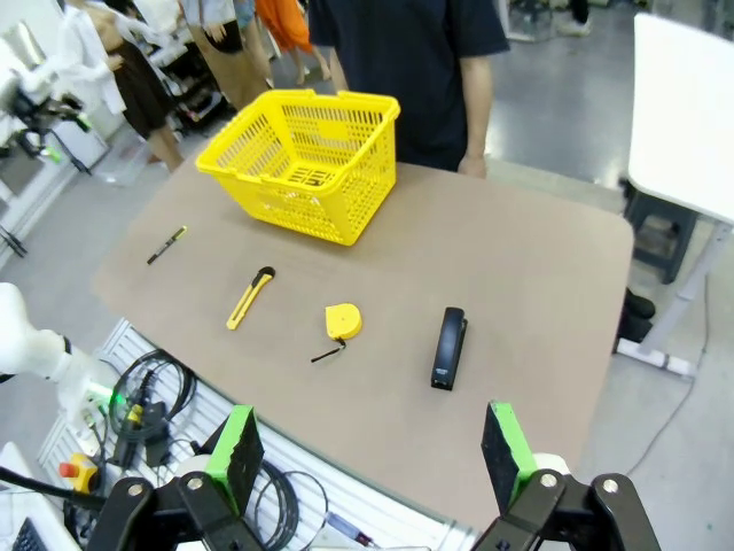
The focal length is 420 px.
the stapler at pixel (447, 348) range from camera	58.0 centimetres
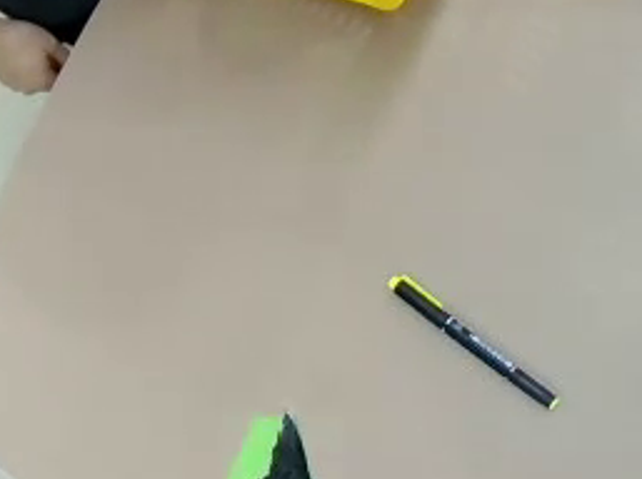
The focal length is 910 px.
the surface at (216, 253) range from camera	64.0 centimetres
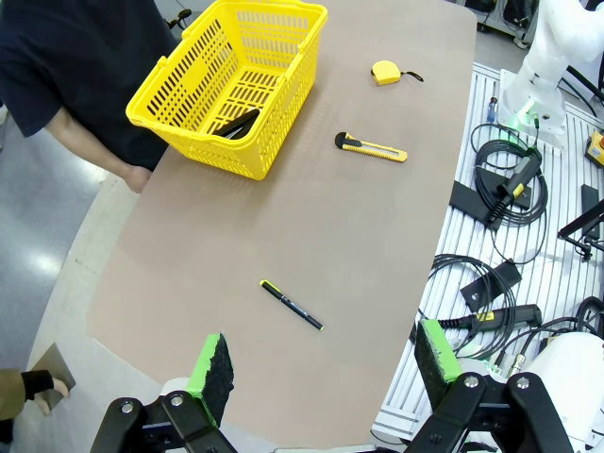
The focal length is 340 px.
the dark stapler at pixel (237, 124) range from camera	65.9 centimetres
